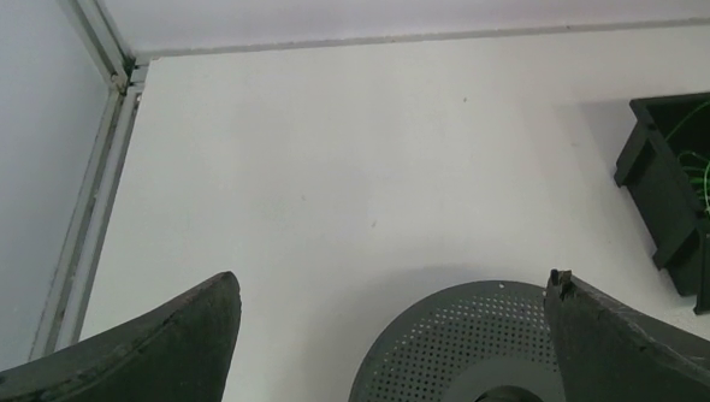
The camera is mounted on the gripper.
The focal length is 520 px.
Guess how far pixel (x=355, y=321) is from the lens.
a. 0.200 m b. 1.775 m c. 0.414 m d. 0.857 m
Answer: c
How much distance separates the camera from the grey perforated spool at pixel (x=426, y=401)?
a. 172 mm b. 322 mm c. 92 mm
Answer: b
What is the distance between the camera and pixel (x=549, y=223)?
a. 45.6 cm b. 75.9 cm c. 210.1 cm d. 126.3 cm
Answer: a
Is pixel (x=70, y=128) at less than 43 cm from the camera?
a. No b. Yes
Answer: a
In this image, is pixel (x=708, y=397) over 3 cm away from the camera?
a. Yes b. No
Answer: a
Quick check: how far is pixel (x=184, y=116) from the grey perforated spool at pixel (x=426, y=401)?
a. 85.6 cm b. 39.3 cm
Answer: b
